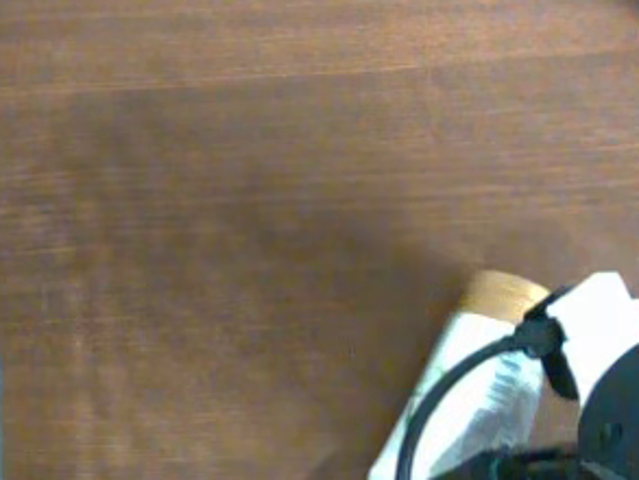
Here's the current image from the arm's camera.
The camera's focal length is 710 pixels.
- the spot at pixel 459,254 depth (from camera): 43.4 cm
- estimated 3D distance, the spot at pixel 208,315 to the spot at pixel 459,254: 15.3 cm
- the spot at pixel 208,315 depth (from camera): 41.7 cm
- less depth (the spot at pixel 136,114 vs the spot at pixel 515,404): the spot at pixel 515,404
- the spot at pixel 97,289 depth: 41.9 cm
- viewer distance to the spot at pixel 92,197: 43.6 cm
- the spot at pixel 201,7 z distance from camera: 47.6 cm
